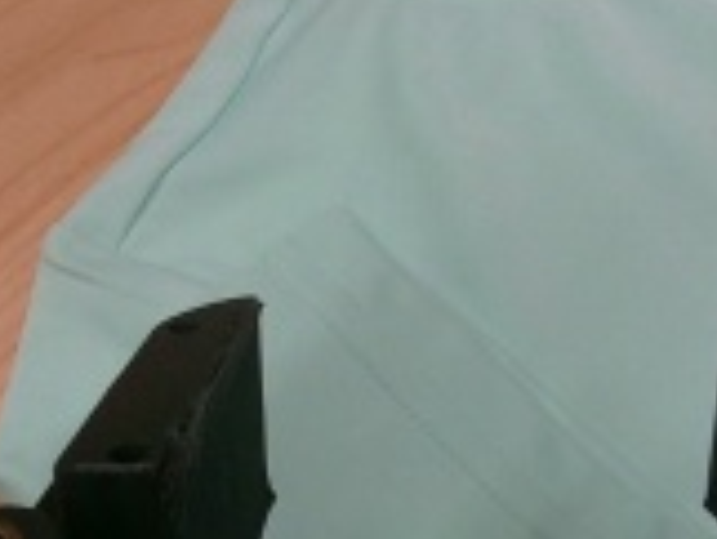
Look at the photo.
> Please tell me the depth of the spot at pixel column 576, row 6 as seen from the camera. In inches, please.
8.4 in.
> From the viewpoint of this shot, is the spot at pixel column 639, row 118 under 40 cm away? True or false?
True.
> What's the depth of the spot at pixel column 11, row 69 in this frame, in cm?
21.3 cm.
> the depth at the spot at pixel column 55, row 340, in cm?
17.4 cm.
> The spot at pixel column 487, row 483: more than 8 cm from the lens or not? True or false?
True.
